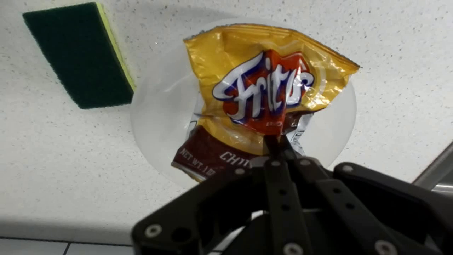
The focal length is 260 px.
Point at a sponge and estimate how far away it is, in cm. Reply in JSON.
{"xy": [69, 29], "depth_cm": 24.4}
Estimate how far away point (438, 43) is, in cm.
27.5
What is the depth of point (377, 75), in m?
0.298
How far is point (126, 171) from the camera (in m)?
0.399
